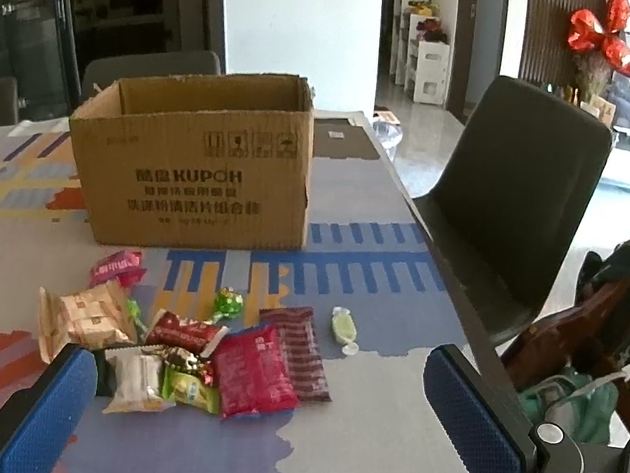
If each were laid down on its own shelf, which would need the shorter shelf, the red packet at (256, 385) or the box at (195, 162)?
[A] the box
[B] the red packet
[B] the red packet

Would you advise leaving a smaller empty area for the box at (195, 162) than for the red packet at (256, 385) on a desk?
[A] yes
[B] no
[B] no

